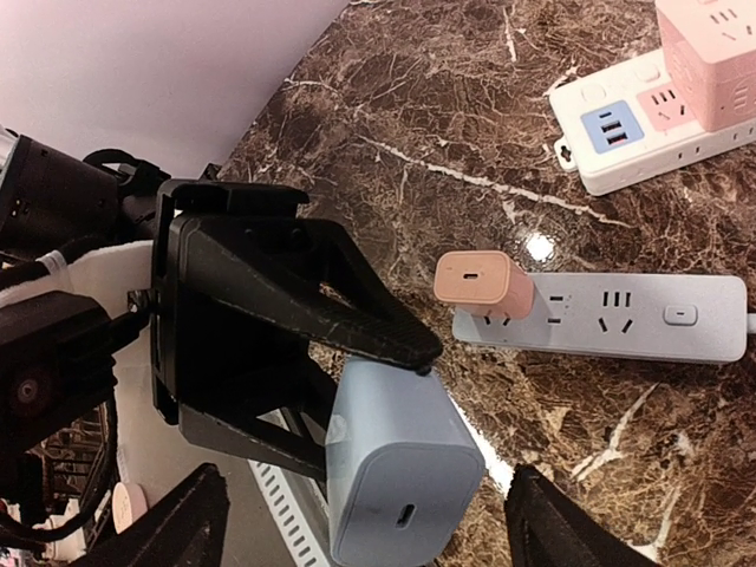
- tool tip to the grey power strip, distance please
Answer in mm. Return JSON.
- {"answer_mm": 163}
